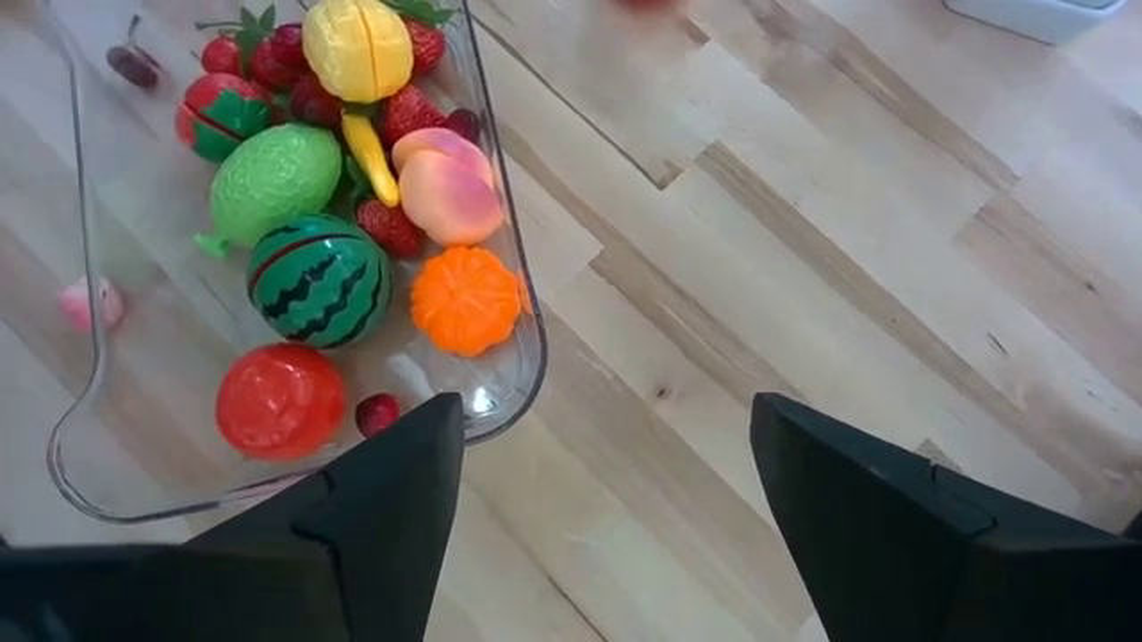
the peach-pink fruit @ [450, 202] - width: 0.04 m
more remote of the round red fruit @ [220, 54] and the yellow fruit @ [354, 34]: the round red fruit
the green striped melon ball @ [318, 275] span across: 0.06 m
